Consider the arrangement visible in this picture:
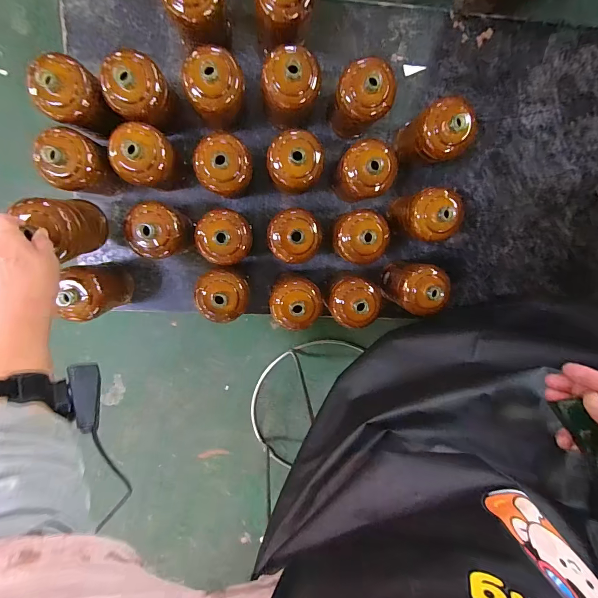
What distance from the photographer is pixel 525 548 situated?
228 mm

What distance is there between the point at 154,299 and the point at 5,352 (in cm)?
38.3

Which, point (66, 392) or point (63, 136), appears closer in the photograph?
point (66, 392)

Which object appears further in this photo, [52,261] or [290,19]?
[290,19]

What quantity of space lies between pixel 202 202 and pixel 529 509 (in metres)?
0.686

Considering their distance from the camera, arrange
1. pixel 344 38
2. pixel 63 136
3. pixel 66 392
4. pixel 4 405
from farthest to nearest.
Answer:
pixel 344 38 > pixel 63 136 > pixel 66 392 > pixel 4 405

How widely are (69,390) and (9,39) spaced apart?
748mm

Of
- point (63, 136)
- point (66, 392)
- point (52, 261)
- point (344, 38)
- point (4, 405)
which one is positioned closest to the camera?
point (4, 405)

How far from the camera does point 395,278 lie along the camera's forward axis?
0.693m

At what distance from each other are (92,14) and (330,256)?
60.9cm

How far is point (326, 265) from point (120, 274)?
0.408 meters

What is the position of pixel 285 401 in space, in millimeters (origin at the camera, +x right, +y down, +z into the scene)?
(-35, 266, 928)

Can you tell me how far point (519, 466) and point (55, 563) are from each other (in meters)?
0.418

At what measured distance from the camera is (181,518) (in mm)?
941

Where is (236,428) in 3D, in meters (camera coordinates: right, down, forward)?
(-0.160, 0.332, 0.916)

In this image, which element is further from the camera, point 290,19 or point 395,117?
point 395,117

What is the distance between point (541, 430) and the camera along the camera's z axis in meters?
0.398

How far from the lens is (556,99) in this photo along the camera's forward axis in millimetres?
738

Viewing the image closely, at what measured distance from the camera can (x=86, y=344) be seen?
2.672 ft

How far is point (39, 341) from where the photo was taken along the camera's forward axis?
0.395 metres

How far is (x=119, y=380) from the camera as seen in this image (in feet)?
2.832

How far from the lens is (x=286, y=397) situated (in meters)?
0.925

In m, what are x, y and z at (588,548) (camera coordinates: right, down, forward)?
(0.261, 0.226, 0.323)
